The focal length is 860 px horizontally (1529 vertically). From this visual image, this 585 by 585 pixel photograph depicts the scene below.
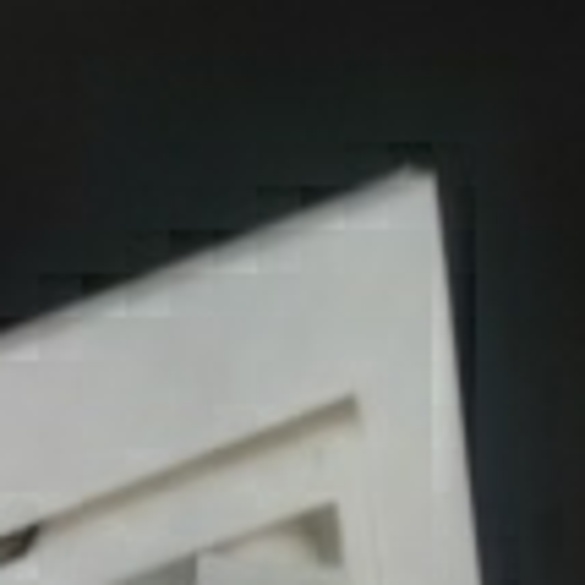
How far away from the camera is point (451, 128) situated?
188mm

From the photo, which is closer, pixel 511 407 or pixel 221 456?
pixel 221 456

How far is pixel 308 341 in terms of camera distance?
6.38 inches

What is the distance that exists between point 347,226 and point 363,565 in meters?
0.037

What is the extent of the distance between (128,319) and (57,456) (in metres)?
0.020

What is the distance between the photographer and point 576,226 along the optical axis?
0.191 meters

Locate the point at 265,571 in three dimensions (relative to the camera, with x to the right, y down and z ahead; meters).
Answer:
(-0.005, 0.030, 0.163)

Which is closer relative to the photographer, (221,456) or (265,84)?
(221,456)

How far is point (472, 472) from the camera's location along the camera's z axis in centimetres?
19.3

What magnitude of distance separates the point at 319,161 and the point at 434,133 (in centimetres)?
2.5

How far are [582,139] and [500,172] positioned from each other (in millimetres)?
18

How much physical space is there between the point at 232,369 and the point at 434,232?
1.59 inches

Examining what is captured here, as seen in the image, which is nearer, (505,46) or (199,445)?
(199,445)

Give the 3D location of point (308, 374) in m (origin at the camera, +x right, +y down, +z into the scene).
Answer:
(0.003, 0.009, 0.163)

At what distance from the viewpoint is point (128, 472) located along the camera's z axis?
163 millimetres

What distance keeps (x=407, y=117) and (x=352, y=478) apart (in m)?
0.049

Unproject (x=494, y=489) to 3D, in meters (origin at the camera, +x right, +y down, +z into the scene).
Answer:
(0.045, 0.025, 0.194)

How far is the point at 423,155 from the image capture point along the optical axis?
18.8 centimetres

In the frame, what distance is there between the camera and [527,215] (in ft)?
0.623

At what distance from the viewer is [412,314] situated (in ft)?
0.534

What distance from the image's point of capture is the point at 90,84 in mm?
184
